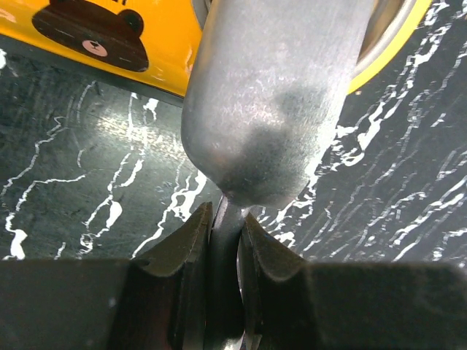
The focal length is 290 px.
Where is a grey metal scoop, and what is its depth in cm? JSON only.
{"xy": [276, 60], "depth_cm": 8.4}
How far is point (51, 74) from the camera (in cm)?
16.6
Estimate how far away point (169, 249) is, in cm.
8.6
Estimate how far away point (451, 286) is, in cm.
3.3
